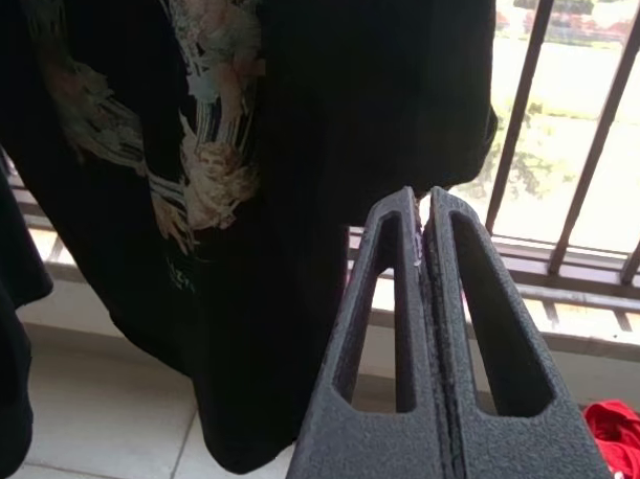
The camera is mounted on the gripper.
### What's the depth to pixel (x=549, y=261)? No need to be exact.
116 centimeters

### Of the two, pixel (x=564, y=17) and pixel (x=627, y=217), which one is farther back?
Pixel (x=627, y=217)

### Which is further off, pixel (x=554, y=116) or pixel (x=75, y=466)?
Pixel (x=75, y=466)

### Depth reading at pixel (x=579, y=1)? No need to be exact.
87 centimeters

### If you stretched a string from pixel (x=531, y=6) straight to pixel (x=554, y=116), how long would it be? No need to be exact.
18 centimeters

